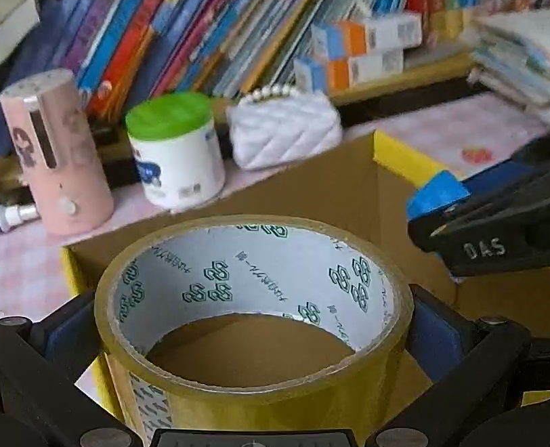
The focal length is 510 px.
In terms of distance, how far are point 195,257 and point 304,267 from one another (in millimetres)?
36

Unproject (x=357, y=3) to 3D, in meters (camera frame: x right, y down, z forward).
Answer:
(0.119, -0.305, 0.654)

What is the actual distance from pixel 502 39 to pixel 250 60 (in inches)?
13.32

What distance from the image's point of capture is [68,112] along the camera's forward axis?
461 millimetres

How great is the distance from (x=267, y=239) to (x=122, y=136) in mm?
501

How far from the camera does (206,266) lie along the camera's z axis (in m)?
0.167

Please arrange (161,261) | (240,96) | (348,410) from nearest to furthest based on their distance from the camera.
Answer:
1. (348,410)
2. (161,261)
3. (240,96)

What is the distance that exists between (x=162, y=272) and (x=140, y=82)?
52.0 centimetres

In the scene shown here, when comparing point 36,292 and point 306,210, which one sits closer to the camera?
point 306,210

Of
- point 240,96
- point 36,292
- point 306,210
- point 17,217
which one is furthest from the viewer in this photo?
point 240,96

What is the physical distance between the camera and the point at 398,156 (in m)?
0.352

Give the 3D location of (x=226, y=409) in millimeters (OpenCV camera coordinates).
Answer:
(-9, 37, 96)

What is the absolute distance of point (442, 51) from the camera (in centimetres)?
71.2

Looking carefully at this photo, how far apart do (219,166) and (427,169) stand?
0.266m

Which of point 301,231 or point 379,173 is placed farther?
point 379,173

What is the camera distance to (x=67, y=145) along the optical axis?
47.0cm

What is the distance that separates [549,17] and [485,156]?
0.232 meters

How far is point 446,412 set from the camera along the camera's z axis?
7.0 cm

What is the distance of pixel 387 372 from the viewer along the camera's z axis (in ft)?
0.374

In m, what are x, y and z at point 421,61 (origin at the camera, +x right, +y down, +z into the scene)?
(0.215, -0.231, 0.689)

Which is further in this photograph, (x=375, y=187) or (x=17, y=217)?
(x=17, y=217)

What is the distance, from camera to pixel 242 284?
0.173m

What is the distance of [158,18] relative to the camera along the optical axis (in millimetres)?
589
